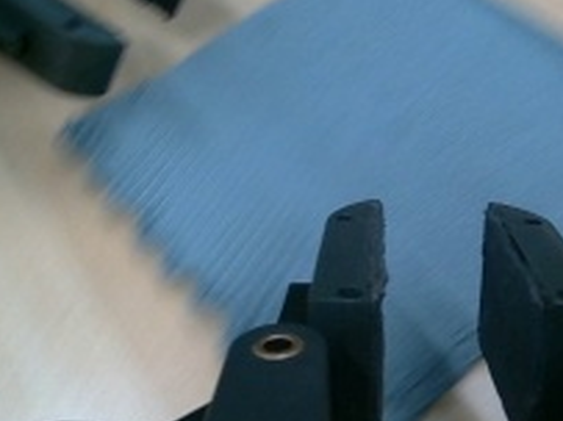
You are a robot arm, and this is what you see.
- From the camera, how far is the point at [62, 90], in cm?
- 16.4 cm.
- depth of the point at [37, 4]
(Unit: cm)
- 14.9 cm.
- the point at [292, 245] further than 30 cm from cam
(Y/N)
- N.
